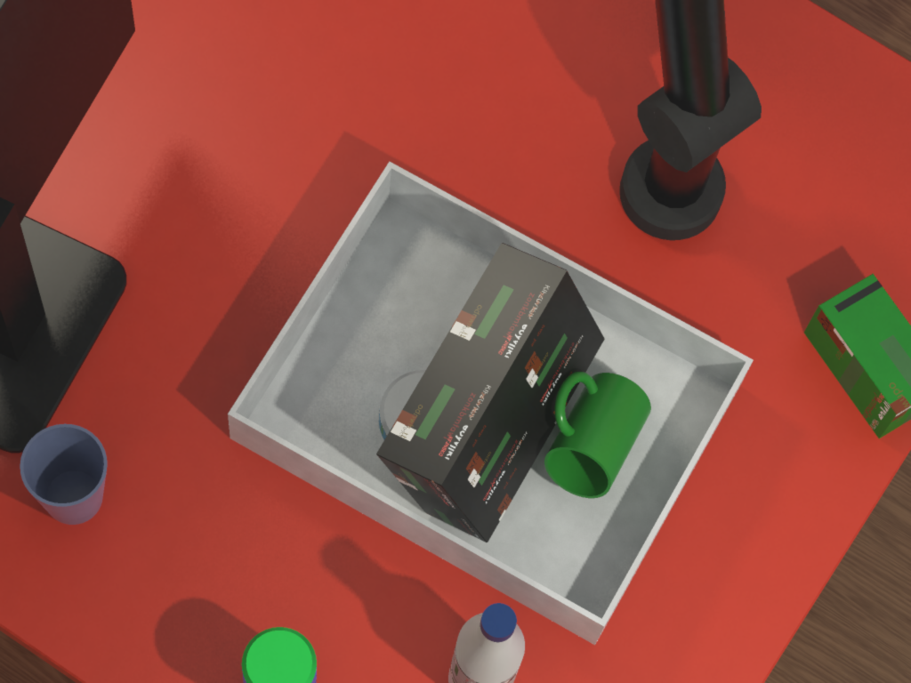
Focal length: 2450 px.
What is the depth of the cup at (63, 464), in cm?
229.5
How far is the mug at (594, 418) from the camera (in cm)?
233.3
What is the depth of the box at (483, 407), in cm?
235.3
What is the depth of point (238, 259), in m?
2.41
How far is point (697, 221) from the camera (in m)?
2.42
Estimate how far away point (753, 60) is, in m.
2.52
